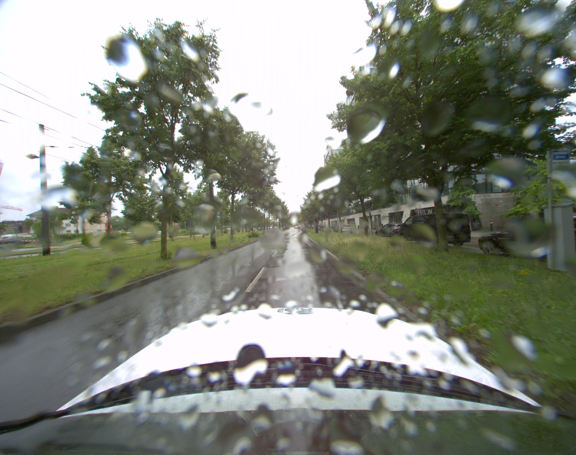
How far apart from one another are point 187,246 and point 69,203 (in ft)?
77.5

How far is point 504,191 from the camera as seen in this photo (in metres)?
26.9

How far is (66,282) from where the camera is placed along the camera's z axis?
20.1ft

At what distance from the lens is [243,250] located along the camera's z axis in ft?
46.1

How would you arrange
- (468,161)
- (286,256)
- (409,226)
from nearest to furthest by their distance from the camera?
(468,161), (286,256), (409,226)

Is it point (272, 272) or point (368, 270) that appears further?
point (272, 272)

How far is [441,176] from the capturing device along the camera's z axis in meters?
7.98

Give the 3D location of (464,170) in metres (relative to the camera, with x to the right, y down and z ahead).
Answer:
(6.07, -1.94, 7.58)

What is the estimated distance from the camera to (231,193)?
842 inches

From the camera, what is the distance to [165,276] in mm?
7055

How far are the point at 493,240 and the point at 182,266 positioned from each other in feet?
40.5

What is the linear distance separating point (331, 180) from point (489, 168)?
11.4 metres

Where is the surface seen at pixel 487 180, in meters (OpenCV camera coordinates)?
(5.86, -1.37, 6.47)

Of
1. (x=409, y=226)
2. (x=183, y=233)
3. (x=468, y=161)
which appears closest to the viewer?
(x=468, y=161)

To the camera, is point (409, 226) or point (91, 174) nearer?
point (409, 226)

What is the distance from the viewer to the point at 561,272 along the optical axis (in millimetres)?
5122

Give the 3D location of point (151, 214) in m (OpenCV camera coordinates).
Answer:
(-26.53, -2.27, 40.81)

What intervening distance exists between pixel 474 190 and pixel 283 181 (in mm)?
21492

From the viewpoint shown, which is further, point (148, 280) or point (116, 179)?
point (116, 179)

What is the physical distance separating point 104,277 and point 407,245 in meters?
12.4

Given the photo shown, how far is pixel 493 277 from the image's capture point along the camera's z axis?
179 inches

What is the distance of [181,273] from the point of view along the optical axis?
7662mm

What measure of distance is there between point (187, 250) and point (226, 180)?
27.6 feet
